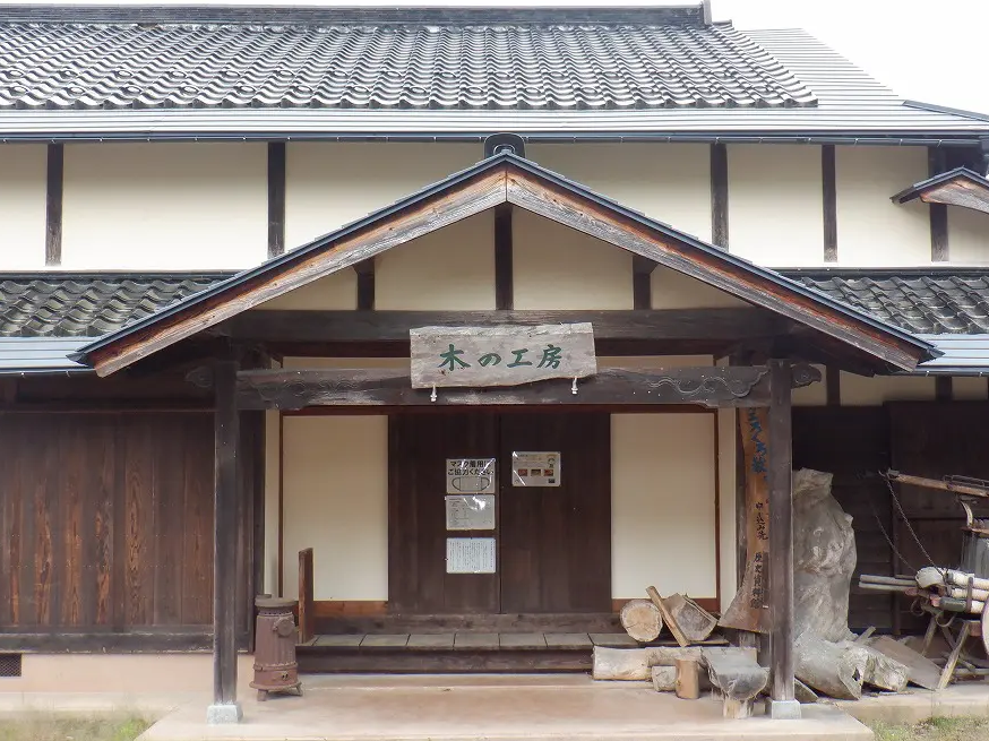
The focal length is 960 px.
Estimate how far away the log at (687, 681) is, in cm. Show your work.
Edge pixels: (687, 658), (687, 699)
Actual size ≈ 34.6 cm
Apparent size = 699 - 658 = 41 px
Depth = focal length × actual size / apparent size = 960 × 34.6 / 41 = 810.1 cm
